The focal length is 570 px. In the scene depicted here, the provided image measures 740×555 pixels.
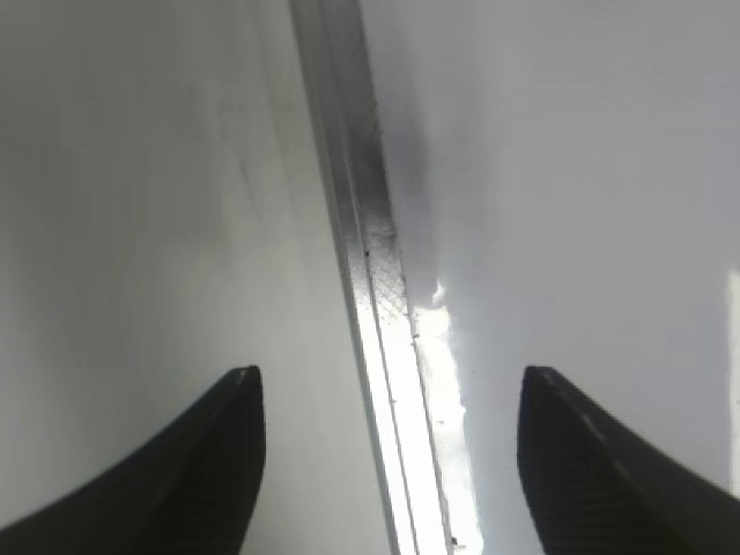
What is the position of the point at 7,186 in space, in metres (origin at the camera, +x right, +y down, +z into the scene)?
(-0.108, -0.021, 0.172)

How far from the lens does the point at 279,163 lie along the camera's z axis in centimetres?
17.6

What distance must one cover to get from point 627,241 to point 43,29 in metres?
0.190

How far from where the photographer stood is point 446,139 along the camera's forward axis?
17.8 centimetres

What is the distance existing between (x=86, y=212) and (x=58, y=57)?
0.148ft

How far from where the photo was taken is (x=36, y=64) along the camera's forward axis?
16.6 cm

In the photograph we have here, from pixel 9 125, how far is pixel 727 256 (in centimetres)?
23.1

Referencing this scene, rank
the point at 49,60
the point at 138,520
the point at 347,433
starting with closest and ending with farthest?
the point at 138,520, the point at 49,60, the point at 347,433

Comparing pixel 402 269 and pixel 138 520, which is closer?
pixel 138 520

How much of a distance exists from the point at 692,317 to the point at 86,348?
0.663 feet

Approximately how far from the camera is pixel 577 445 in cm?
9.0

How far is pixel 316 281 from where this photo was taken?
0.185 meters

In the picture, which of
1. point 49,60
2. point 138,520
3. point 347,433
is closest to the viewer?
point 138,520

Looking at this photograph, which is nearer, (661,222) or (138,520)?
(138,520)

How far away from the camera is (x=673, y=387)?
203 millimetres

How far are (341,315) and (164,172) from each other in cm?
7.1

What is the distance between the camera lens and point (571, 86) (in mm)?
178

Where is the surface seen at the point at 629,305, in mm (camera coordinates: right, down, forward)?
(88, 16, 194)

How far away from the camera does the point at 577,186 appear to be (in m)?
0.184

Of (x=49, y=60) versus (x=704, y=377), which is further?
(x=704, y=377)

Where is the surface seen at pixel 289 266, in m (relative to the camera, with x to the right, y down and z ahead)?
(-0.026, 0.003, 0.183)

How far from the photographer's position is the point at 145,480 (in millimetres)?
79
